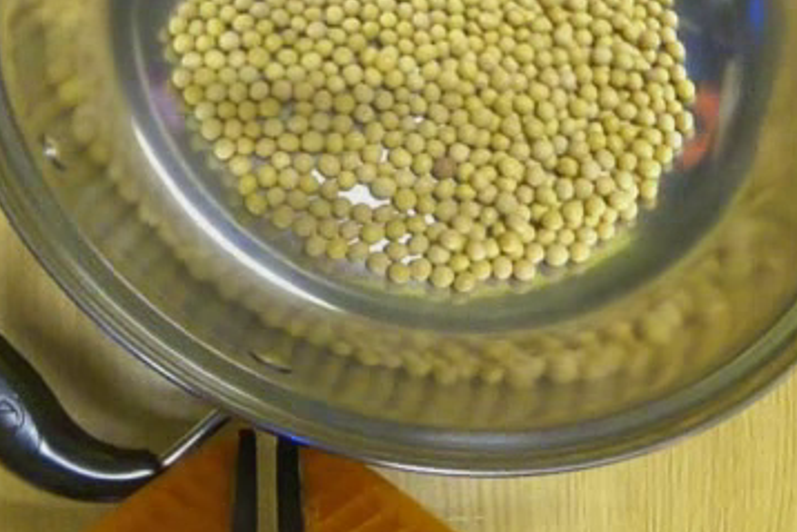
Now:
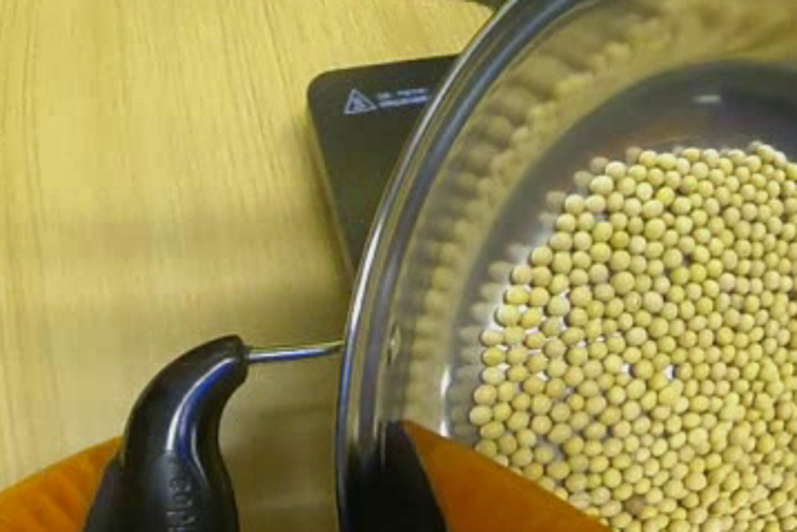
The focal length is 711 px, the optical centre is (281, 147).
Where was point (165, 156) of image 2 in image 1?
out of view
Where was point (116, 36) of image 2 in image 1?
out of view
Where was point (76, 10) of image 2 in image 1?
out of view
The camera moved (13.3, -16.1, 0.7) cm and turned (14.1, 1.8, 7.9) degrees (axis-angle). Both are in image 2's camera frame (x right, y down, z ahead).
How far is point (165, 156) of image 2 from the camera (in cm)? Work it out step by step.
Same point in image 1: out of view, so can't triangulate
Depth by eye ≈ 32.9 cm
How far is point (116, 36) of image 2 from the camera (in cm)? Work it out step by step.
Same point in image 1: out of view, so can't triangulate
Depth by eye ≈ 37.3 cm
